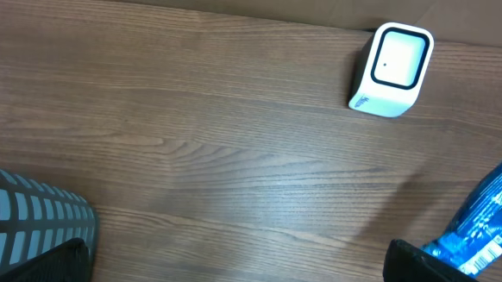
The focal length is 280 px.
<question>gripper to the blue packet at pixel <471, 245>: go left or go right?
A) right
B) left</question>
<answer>A)</answer>
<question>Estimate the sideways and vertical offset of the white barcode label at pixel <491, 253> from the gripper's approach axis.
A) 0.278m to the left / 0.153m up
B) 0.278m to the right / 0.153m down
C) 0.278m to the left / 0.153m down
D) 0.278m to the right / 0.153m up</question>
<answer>B)</answer>
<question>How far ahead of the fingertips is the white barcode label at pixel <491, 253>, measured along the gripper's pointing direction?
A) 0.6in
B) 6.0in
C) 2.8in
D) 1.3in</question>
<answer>B)</answer>
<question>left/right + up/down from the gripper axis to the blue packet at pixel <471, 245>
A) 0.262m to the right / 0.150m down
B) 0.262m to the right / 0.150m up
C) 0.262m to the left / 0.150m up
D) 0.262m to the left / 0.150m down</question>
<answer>A)</answer>
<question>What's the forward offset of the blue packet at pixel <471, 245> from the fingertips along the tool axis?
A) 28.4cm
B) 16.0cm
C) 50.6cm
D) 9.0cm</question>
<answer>B)</answer>
